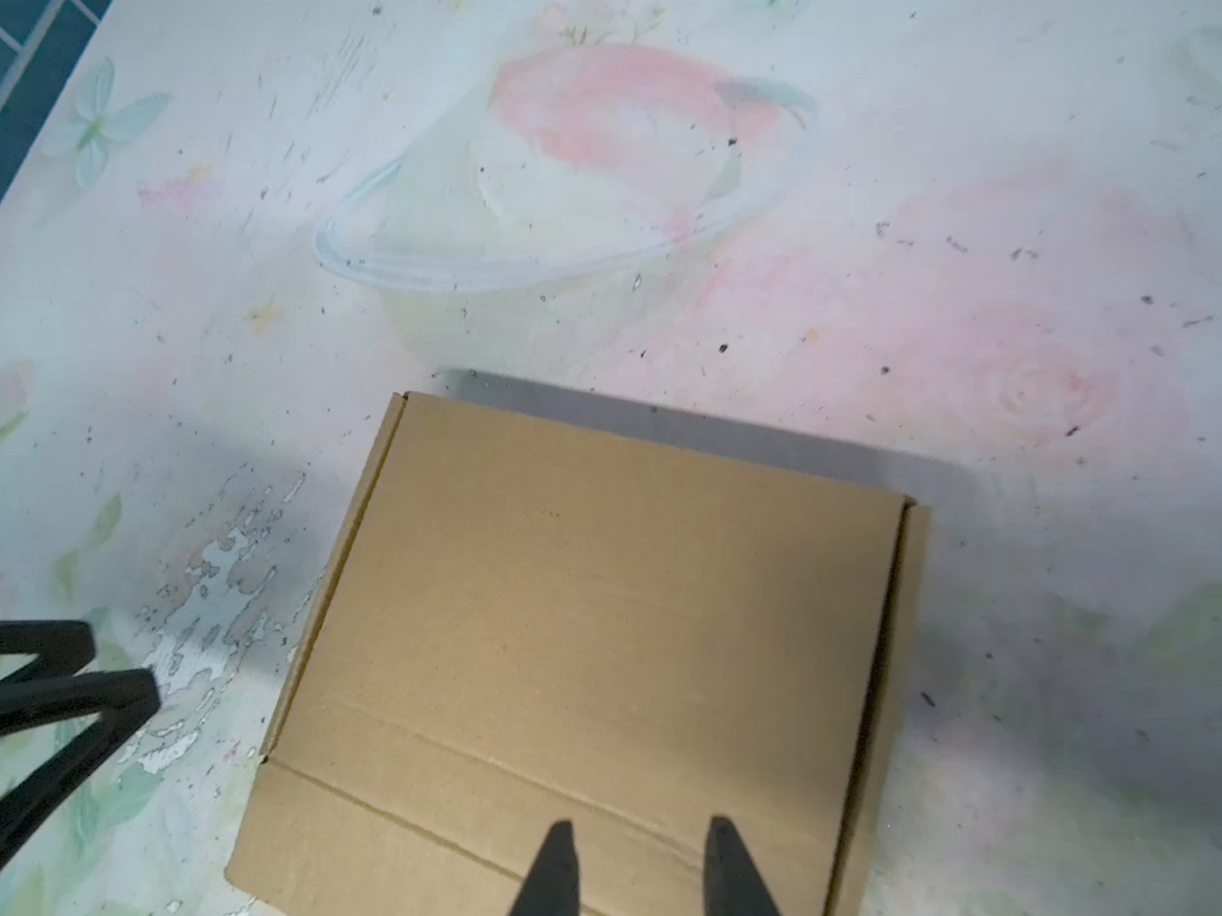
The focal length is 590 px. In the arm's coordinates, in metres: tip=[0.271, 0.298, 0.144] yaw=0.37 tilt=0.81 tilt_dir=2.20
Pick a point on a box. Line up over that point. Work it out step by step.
Box: at (609, 631)
Where the gripper would land: (707, 786)
Offset right in the image ≈ -0.030 m
Offset up in the image ≈ 0.044 m
Image right, in the arm's axes = (cos(yaw), sin(yaw)) = (cos(0.37), sin(0.37)) = (0.932, 0.362)
Image up, in the arm's axes = (-sin(yaw), cos(yaw)) = (-0.362, 0.932)
Move = offset right × image right + offset up × image up = -0.030 × (0.932, 0.362) + 0.044 × (-0.362, 0.932) = (-0.044, 0.030) m
Target = tip + move = (0.271, 0.298) + (-0.044, 0.030) = (0.227, 0.328) m
Length of the move = √((-0.044)² + 0.030²) = 0.053 m
Lined up to begin with (within 0.02 m)? 0.053 ≥ 0.02, so no
